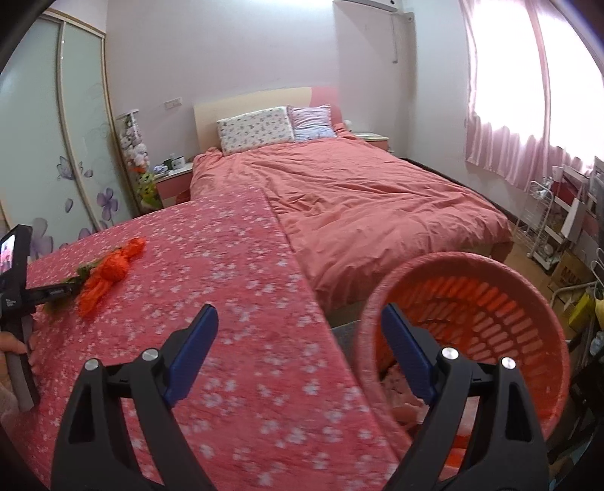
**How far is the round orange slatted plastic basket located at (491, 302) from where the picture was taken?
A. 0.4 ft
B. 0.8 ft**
B. 0.8 ft

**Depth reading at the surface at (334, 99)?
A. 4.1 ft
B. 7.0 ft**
B. 7.0 ft

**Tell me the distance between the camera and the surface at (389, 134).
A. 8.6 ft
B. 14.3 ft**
A. 8.6 ft

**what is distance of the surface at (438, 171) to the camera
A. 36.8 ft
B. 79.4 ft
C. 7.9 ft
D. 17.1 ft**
C. 7.9 ft

